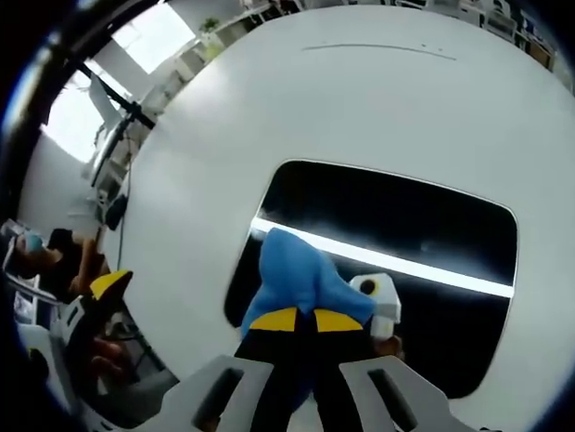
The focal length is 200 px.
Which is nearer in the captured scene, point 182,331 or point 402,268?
point 402,268

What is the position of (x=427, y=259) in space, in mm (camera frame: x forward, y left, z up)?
(107, -96, -30)

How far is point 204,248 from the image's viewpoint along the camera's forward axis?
193mm

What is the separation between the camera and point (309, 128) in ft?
0.642

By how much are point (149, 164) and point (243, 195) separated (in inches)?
12.88

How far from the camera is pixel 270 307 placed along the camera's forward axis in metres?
0.116

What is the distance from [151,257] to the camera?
233mm

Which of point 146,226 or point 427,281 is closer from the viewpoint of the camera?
point 427,281

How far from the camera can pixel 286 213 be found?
16.3 cm

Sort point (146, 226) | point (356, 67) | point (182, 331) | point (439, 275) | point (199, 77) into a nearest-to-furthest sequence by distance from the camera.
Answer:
point (439, 275) < point (182, 331) < point (356, 67) < point (146, 226) < point (199, 77)

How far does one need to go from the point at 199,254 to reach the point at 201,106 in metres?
0.328

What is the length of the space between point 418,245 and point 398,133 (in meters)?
0.109

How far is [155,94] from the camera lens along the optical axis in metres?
2.917

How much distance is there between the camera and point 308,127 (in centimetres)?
19.7

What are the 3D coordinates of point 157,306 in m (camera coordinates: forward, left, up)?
(0.199, 0.176, -0.118)

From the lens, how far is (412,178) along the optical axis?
0.130 metres

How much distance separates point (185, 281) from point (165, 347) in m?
0.106

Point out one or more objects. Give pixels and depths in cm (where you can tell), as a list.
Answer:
- cleaning cloth [296, 272]: 11.4 cm
- mirror [426, 235]
